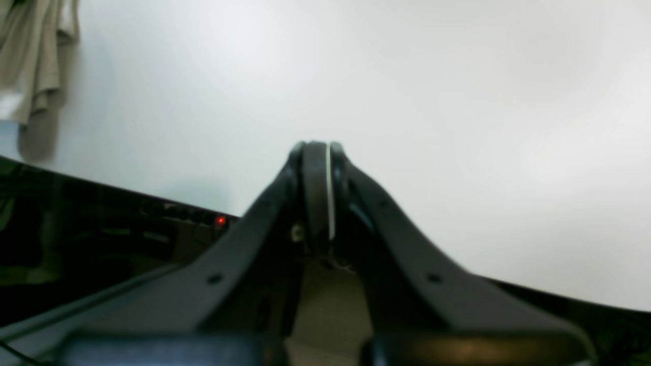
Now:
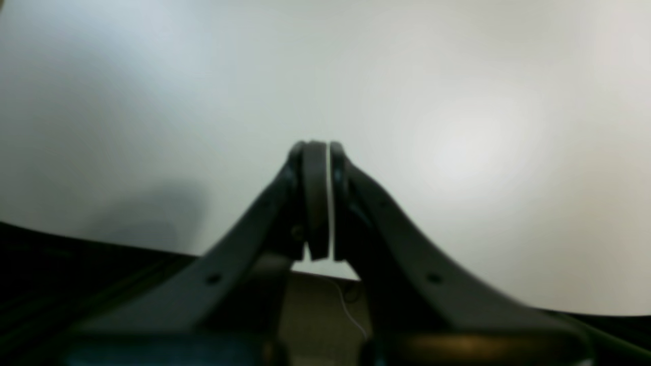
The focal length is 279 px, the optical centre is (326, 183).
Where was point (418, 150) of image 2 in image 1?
[592, 138]
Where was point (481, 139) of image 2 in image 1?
out of view
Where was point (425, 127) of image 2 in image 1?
[600, 111]
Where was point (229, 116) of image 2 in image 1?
[374, 99]
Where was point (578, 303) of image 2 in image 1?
out of view
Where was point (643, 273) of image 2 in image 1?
out of view
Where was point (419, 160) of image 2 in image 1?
[593, 150]
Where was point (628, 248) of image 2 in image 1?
out of view
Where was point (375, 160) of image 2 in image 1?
[536, 149]
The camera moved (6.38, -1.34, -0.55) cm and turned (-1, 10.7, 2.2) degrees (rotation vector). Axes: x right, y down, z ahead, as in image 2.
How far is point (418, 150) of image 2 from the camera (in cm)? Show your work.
In image 1: (592, 138)
Lens distortion: small
With the camera's turn undone = (592, 138) rotated by (1, -10.7, -2.2) degrees = (506, 132)
Shift in x = 506 - 418 = 88 px
Pixels from centre = 506 - 326 = 180 px
Depth = (focal length * move right - pixels from centre * move ahead) / shift = (279 * 6.38 - 180 * (-0.55)) / 88 = (1780.02 - (-99)) / 88 = 1879.02 / 88 = 21.4 cm
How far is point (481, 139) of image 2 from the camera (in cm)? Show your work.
In image 1: out of view, so can't triangulate
Depth ~ 21.4 cm
